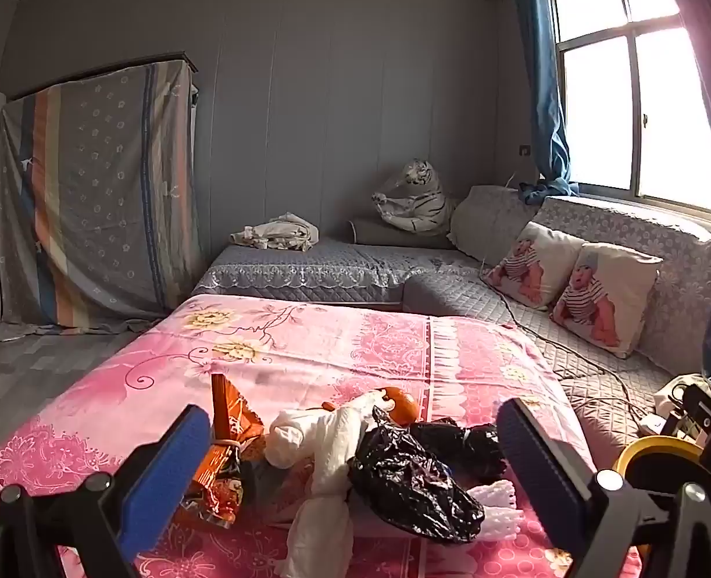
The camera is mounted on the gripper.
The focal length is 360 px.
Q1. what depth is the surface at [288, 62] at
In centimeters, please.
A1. 215.5 cm

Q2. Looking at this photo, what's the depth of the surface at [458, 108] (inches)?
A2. 97.4 in

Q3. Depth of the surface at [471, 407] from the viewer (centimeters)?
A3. 44.2 cm

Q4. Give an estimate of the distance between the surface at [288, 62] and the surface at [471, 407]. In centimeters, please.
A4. 254.9 cm

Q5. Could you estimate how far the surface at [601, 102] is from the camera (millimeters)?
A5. 1607 mm

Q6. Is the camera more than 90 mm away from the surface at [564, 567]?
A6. Yes

